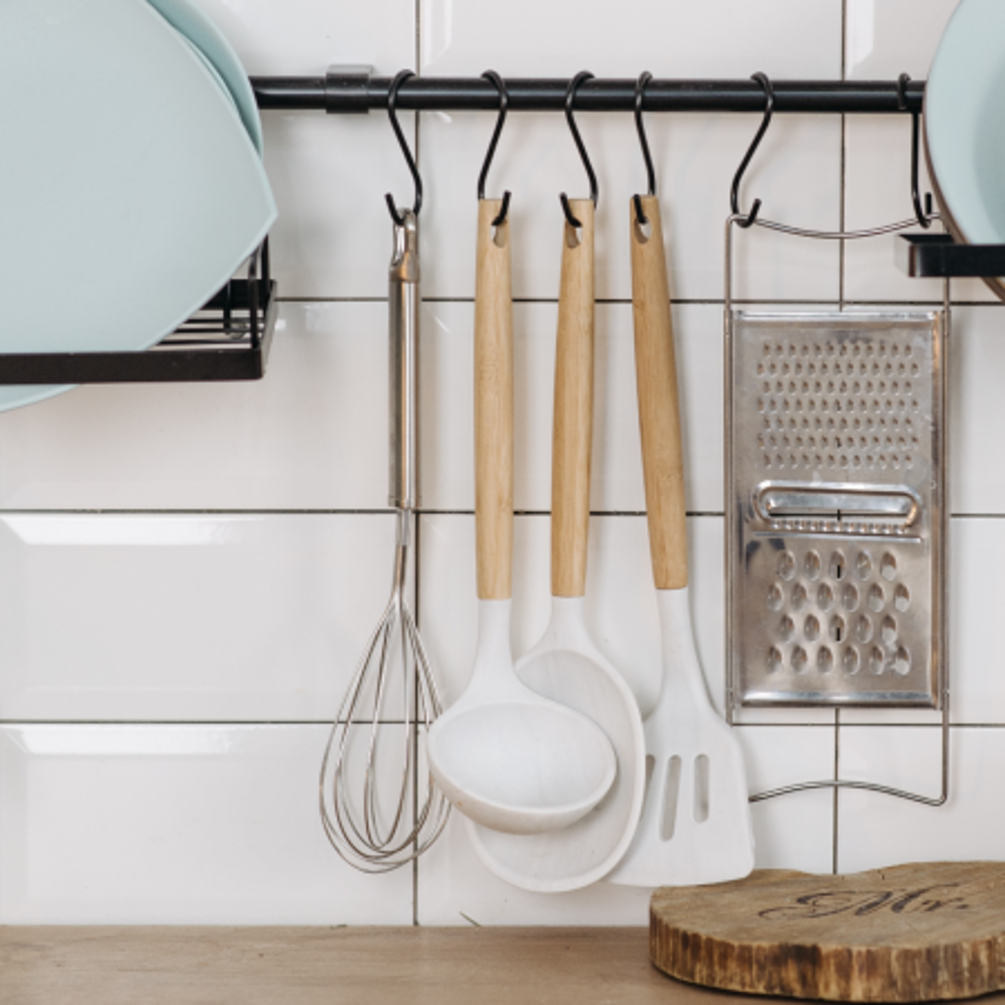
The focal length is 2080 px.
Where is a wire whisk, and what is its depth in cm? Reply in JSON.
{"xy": [394, 648], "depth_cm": 97.3}
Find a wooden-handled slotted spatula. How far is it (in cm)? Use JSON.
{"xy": [682, 720], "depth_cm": 96.2}
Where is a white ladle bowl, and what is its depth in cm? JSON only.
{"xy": [517, 747], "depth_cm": 94.7}
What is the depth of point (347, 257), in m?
0.966
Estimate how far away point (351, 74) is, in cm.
93.7
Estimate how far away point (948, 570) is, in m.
0.962
